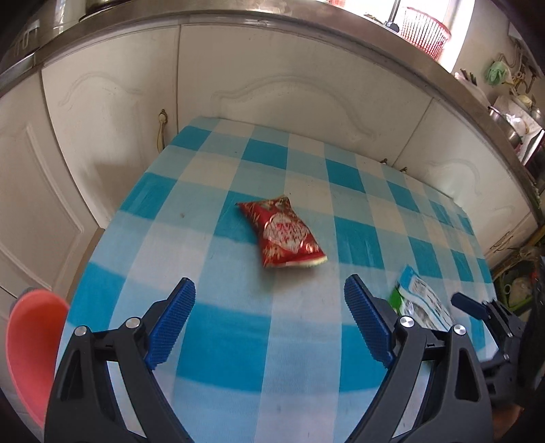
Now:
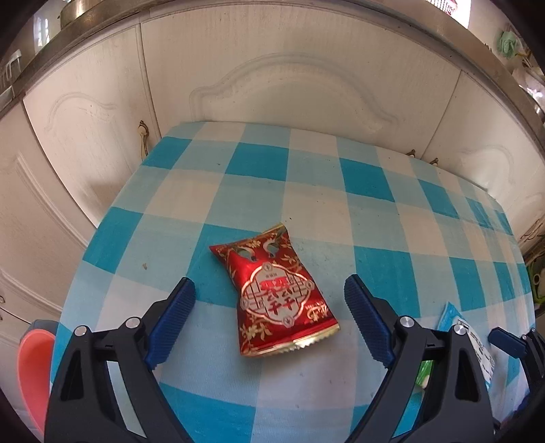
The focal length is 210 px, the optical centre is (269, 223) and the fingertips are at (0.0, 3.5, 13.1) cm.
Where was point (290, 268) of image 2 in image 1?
[293, 219]
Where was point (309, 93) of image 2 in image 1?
[307, 106]
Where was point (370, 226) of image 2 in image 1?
[346, 205]
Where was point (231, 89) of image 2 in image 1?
[247, 96]
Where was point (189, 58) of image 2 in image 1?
[218, 65]
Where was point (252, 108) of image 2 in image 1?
[261, 113]
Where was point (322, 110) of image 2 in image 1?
[316, 121]
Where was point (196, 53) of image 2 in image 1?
[225, 62]
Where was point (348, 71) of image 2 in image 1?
[340, 93]
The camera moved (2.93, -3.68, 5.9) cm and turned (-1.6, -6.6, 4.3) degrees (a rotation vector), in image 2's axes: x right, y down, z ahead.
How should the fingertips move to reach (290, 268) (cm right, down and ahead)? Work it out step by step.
Match in image 1: (293, 219)
Lens distortion: small
With the camera's turn undone = (293, 219) rotated by (1.6, 6.6, -4.3) degrees = (317, 210)
Shift in y = 210 - 268 = -58 px
Pixels from centre = 210 - 223 = -13 px
Depth = (focal length * move down - pixels from centre * move ahead) / shift = (210 * (-3.68) - (-13) * 5.9) / (-58) = (-772.8 - (-76.7)) / (-58) = -696.1 / (-58) = 12.0 cm
Right of the camera = (x - centre x) * depth / focal length = (290 - 269) * 12.0 / 210 = 1.2 cm
Down from the camera = (y - centre y) * depth / focal length = (268 - 223) * 12.0 / 210 = 2.6 cm
Offset = (right, down, depth) - fingertips = (1.2, 2.6, 12.0) - (0.0, 3.5, 13.1) = (1.2, -0.9, -1.1) cm
Between the fingers? maybe
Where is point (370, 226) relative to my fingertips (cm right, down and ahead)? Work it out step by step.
Match in image 1: (346, 205)
Lens distortion: small
With the camera's turn undone = (346, 205) rotated by (1.6, 6.6, -4.3) degrees = (373, 191)
Shift in y = 191 - 226 = -35 px
Pixels from centre = 191 - 223 = -32 px
Depth = (focal length * move down - pixels from centre * move ahead) / shift = (210 * (-3.68) - (-32) * 5.9) / (-35) = (-772.8 - (-188.8)) / (-35) = -584 / (-35) = 16.7 cm
Right of the camera: about 8.8 cm
Down from the camera: about 0.3 cm
Offset = (right, down, depth) - fingertips = (8.8, 0.3, 16.7) - (0.0, 3.5, 13.1) = (8.8, -3.2, 3.6) cm
Between the fingers? no
